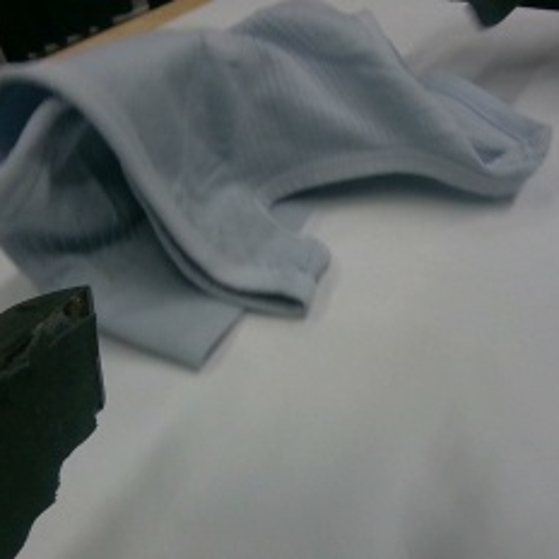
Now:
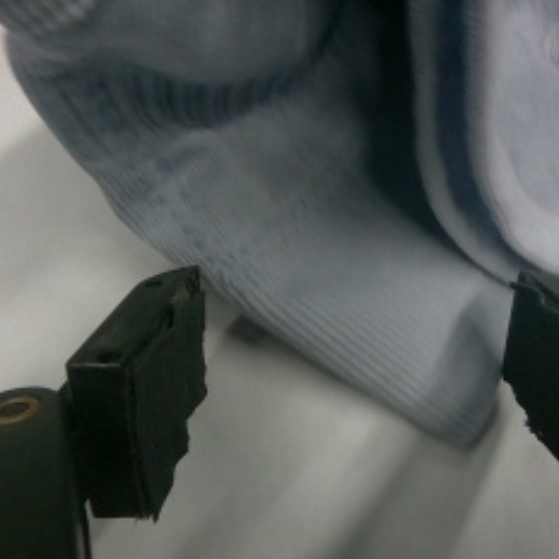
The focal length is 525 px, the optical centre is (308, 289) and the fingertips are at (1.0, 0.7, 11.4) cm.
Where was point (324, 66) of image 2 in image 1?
[141, 229]
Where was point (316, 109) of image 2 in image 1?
[138, 246]
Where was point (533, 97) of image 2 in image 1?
[238, 222]
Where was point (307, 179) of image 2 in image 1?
[129, 272]
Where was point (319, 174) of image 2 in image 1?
[135, 270]
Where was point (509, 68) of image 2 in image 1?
[222, 212]
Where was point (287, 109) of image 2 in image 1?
[123, 247]
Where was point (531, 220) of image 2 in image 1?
[226, 269]
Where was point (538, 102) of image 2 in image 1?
[241, 223]
